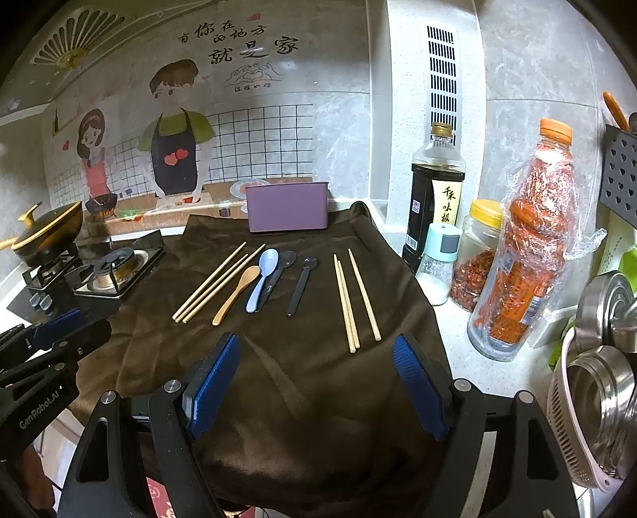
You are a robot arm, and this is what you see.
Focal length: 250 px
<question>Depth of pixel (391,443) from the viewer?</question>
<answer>6 in</answer>
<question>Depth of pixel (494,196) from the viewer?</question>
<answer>14 in</answer>
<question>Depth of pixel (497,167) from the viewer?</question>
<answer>13 in</answer>
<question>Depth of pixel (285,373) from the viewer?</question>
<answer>10 in</answer>
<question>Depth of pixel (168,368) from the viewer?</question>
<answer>9 in</answer>
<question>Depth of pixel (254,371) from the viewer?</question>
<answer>10 in</answer>
